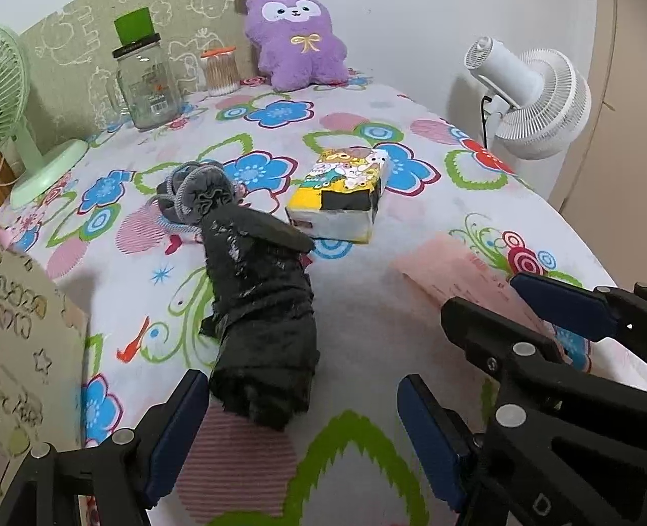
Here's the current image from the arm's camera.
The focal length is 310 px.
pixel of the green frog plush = green frog plush not visible
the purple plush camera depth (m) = 0.367
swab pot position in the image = (220, 71)
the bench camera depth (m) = bench not visible
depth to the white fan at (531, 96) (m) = 0.466
